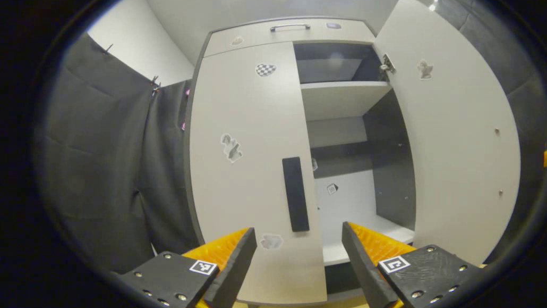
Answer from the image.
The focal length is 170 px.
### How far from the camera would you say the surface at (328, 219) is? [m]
around 0.562 m

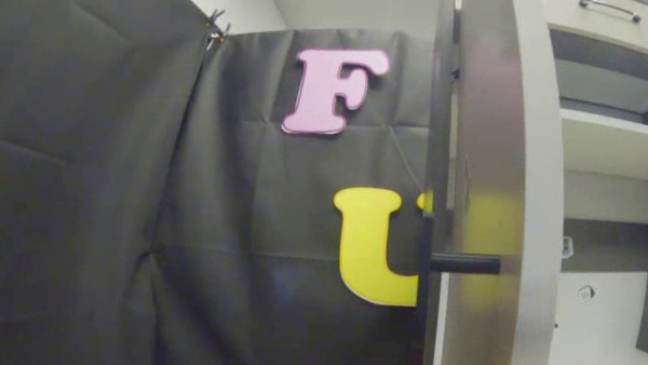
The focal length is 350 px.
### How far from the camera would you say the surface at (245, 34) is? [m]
around 0.704 m

